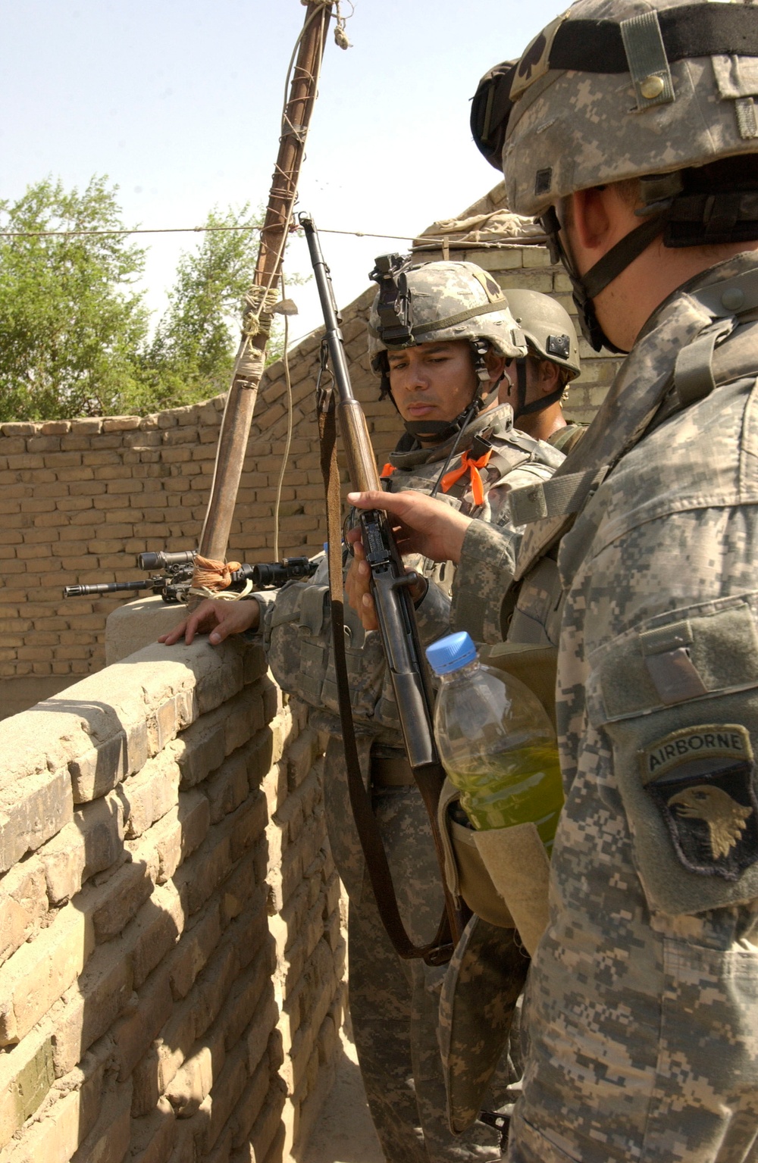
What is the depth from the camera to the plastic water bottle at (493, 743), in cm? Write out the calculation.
Edge pixels: (464, 631), (488, 830)
True size parallel to the image plane ≈ 21.5 cm
Apparent size = √((488 - 464)² + (830 - 631)²) = 200 px
Focal length ≈ 980 px
Depth = focal length × true size / apparent size = 980 × 21.5 / 200 = 105.3 cm
